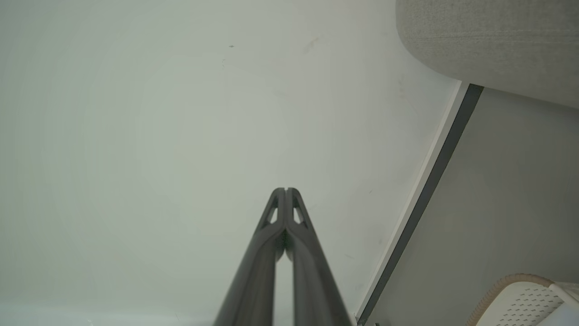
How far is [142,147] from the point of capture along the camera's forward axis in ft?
1.80

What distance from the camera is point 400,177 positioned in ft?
2.07

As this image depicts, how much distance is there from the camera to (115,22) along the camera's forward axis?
0.42 metres

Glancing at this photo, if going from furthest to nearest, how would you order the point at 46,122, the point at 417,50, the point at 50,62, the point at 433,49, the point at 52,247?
1. the point at 52,247
2. the point at 46,122
3. the point at 50,62
4. the point at 417,50
5. the point at 433,49

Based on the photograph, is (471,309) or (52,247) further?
(52,247)

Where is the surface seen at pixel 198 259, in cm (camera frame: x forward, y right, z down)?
(75.3, -30.2, 27.1)

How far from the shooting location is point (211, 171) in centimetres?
59.2

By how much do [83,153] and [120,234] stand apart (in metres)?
0.28

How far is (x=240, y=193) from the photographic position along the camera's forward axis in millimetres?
628

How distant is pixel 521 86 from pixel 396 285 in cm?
78.8

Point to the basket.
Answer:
(526, 300)

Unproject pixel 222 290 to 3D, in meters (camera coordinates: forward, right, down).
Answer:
(0.840, -0.247, 0.421)

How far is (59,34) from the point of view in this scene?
41.7 centimetres

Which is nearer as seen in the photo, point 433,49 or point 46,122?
point 433,49

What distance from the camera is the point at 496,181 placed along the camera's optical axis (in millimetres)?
470

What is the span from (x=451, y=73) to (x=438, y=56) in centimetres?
4.5

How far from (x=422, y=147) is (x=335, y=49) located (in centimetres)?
34.9

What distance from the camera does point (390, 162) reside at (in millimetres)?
603
